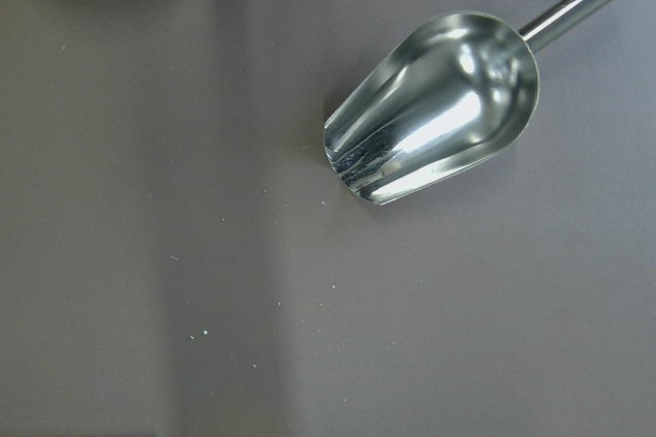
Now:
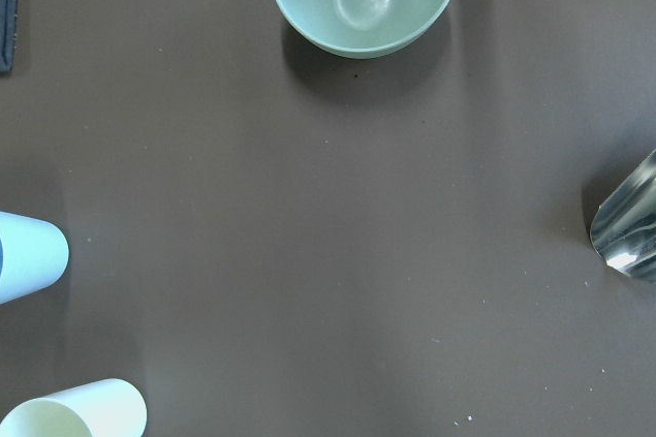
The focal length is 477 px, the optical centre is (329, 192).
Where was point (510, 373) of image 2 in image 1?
[246, 289]
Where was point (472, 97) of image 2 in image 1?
[219, 5]
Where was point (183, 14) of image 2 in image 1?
out of view
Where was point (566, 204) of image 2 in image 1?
[308, 122]
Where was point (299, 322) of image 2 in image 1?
[36, 239]
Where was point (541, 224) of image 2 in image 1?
[283, 142]
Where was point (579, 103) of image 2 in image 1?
[327, 16]
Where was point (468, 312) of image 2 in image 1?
[207, 230]
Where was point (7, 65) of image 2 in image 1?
out of view
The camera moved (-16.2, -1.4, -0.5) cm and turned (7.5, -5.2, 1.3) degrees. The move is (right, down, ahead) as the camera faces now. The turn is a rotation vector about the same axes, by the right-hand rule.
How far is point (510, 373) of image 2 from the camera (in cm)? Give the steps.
Match in image 1: (246, 289)
Lens distortion: small
Without the rotation = (246, 289) rotated by (-7.5, 5.2, -1.3) degrees = (291, 356)
Shift in x = 291 - 510 = -219 px
Pixels from centre = 291 - 329 = -38 px
Depth = (focal length × move right - pixels from centre × move ahead) / shift = (477 × (-16.2) - (-38) × (-0.5)) / (-219) = (-7727.4 - 19) / (-219) = -7746.4 / (-219) = 35.4 cm
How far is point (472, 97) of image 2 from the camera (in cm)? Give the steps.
Match in image 1: (219, 5)
Lens distortion: small
Without the rotation = (219, 5) rotated by (-7.5, 5.2, -1.3) degrees = (264, 78)
Shift in x = 264 - 472 = -208 px
Pixels from centre = 264 - 329 = -65 px
Depth = (focal length × move right - pixels from centre × move ahead) / shift = (477 × (-16.2) - (-65) × (-0.5)) / (-208) = (-7727.4 - 32.5) / (-208) = -7759.9 / (-208) = 37.3 cm
